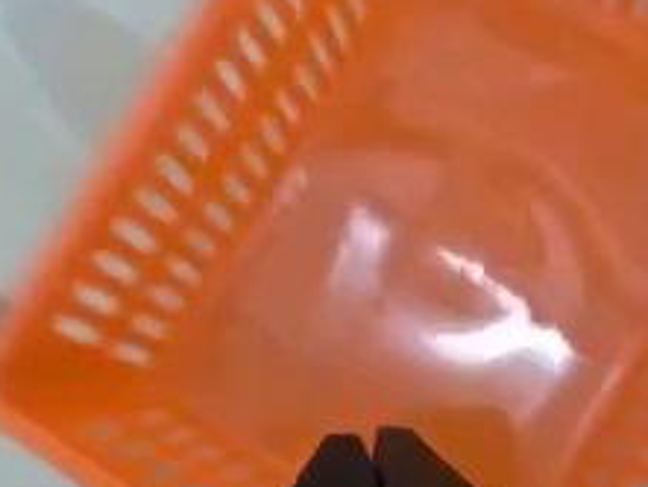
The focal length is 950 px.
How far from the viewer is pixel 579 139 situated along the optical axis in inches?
8.48

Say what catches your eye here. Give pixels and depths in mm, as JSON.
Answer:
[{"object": "orange basket", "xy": [485, 165], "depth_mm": 216}]

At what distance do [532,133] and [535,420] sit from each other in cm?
6.3

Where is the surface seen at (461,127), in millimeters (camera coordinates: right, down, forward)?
(30, -26, 218)

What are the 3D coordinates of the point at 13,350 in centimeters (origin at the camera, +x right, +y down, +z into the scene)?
(-5.4, 1.9, 16.1)

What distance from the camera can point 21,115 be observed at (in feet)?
0.746

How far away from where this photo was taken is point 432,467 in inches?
3.71

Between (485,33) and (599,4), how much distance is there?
0.025m

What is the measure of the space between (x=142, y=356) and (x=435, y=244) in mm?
70

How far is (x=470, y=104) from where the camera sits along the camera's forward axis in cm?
21.9

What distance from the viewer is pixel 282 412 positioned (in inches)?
8.32

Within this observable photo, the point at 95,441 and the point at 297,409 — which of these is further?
the point at 297,409

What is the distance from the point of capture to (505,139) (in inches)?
8.53

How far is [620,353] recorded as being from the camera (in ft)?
0.678

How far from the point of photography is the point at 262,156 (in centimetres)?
21.5

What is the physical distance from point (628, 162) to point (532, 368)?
49 millimetres

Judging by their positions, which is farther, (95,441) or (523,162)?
(523,162)
